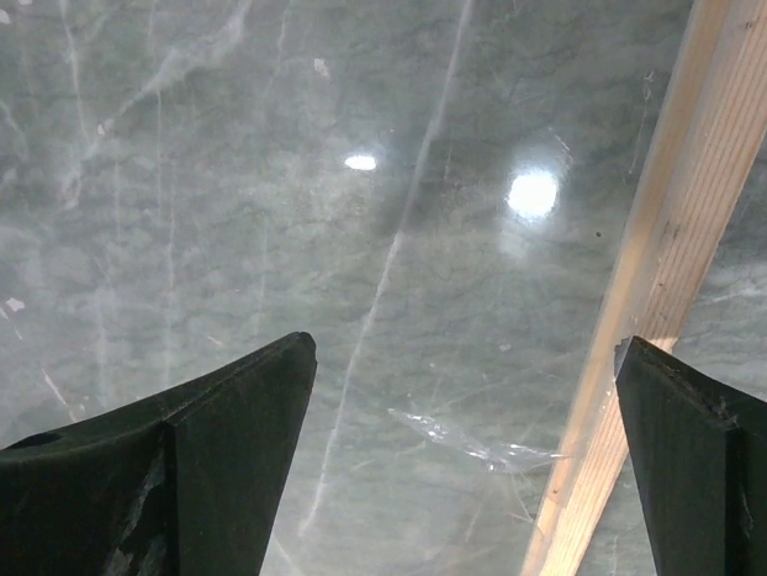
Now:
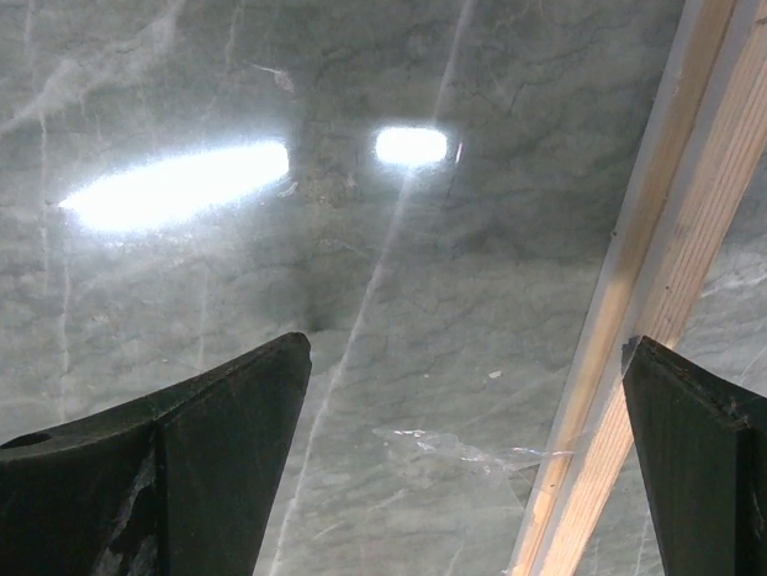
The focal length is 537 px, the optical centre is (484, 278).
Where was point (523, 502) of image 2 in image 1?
[537, 480]
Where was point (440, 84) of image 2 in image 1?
[446, 75]
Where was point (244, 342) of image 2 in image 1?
[295, 284]
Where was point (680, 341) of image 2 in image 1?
[685, 343]
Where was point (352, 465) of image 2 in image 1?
[381, 409]
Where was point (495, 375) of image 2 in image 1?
[505, 348]
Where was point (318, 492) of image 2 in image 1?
[354, 428]
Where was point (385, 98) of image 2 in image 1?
[400, 85]
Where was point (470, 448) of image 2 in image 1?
[484, 414]
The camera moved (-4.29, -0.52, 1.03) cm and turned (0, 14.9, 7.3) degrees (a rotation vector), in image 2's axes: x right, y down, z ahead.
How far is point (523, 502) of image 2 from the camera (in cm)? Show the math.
In image 1: (537, 480)
Lens distortion: small
With the camera's turn undone = (537, 480) rotated by (0, -14.9, -7.3) degrees = (422, 481)
Disparity in x = 422 - 523 = -101 px
Pixels from centre = 422 - 484 = -62 px
Depth = (focal length × move right - pixels from centre × move ahead) / disparity = (537 × (-4.29) - (-62) × 1.03) / (-101) = (-2303.73 - (-63.86)) / (-101) = -2239.87 / (-101) = 22.2 cm
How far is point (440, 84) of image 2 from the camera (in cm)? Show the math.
In image 1: (446, 75)
Lens distortion: small
With the camera's turn undone = (446, 75) rotated by (0, -14.9, -7.3) degrees = (272, 79)
Disparity in x = 272 - 440 = -168 px
Pixels from centre = 272 - 484 = -212 px
Depth = (focal length × move right - pixels from centre × move ahead) / disparity = (537 × (-4.29) - (-212) × 1.03) / (-168) = (-2303.73 - (-218.36)) / (-168) = -2085.37 / (-168) = 12.4 cm
